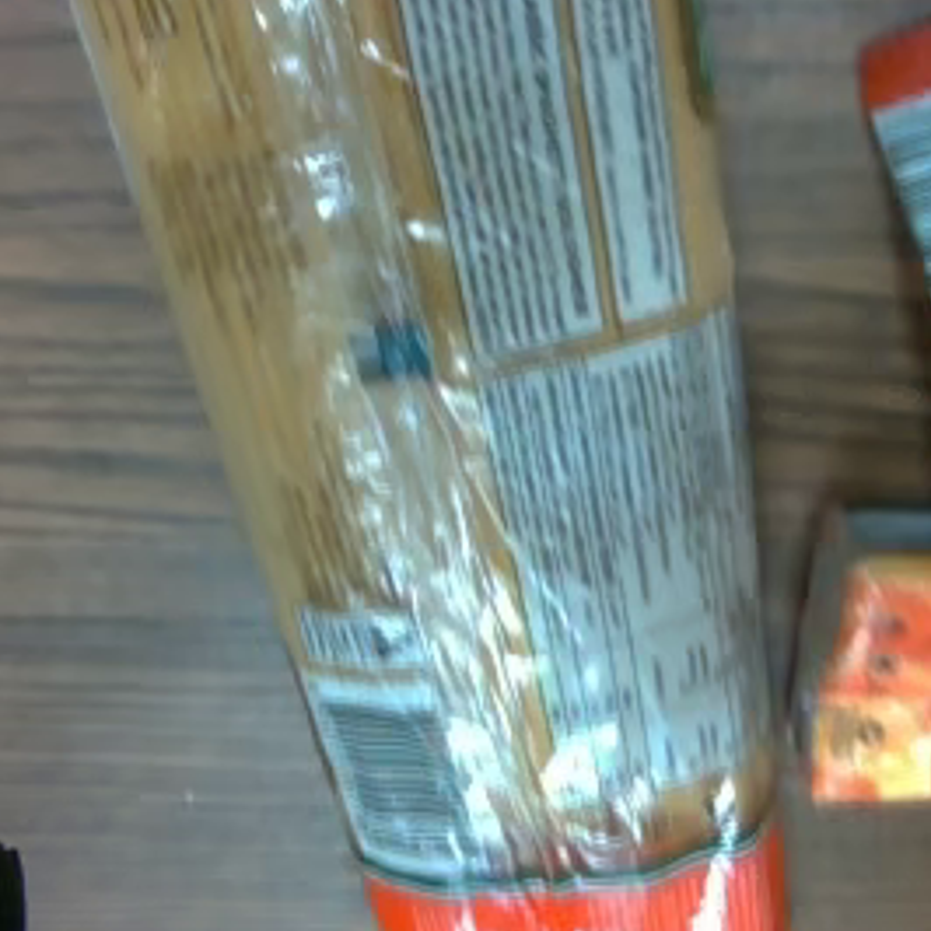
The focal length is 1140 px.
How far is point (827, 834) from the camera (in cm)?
24.6
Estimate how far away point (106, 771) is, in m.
0.23
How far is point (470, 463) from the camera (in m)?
0.17
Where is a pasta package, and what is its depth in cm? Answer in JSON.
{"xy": [404, 85], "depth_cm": 13.9}
